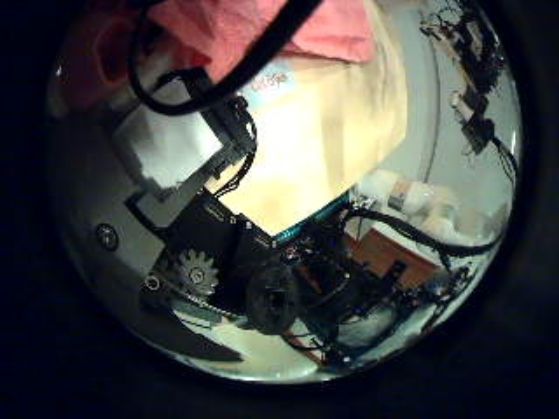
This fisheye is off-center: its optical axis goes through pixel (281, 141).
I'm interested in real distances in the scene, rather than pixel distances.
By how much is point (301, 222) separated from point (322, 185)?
0.142m

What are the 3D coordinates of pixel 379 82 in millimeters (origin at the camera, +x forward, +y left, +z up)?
(276, -257, 153)

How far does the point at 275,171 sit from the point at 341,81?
0.187 meters

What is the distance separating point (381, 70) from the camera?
10.80 inches

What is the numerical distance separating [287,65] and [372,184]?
0.366 meters

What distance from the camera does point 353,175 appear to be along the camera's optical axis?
0.917 feet

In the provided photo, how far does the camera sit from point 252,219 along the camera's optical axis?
17.6 centimetres

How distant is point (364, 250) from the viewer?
94.0cm

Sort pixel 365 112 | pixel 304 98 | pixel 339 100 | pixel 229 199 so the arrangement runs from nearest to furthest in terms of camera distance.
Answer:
pixel 229 199, pixel 304 98, pixel 339 100, pixel 365 112

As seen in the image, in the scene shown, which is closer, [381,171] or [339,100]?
[339,100]

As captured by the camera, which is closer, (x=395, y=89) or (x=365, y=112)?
(x=365, y=112)

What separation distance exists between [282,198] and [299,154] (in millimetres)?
73

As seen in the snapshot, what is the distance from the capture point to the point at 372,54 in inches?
9.68

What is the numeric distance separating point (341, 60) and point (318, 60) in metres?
0.058

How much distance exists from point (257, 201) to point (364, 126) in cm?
26.2

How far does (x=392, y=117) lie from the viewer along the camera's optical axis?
0.346 m

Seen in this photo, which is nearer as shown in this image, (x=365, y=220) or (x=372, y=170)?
(x=372, y=170)

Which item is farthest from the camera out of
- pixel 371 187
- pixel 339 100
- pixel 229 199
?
pixel 371 187

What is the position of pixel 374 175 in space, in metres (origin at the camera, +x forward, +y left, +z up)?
(0.319, -0.263, -0.096)

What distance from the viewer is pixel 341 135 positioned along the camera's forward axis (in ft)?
0.752

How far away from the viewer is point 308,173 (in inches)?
8.18

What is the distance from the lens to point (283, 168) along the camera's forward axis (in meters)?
0.184

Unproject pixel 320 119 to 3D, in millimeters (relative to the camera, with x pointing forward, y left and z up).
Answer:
(198, -60, 34)
